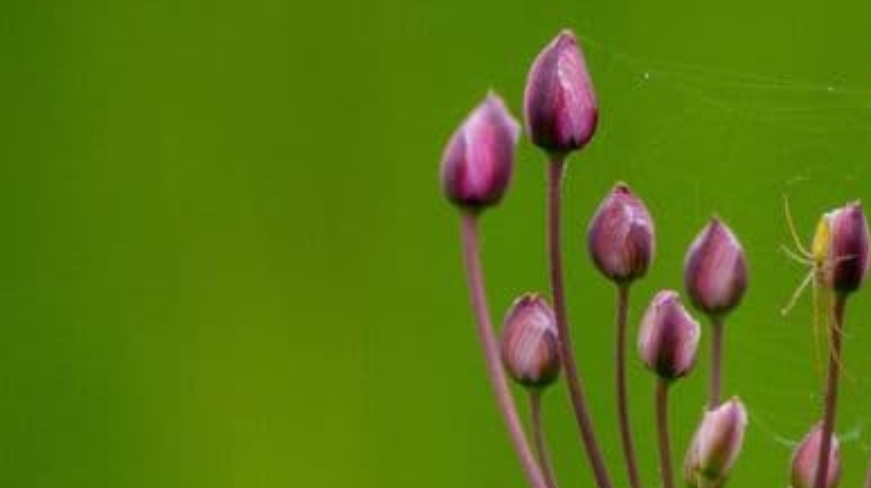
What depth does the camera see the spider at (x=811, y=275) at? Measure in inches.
approx. 15.3 in

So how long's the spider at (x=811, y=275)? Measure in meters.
approx. 0.015 m

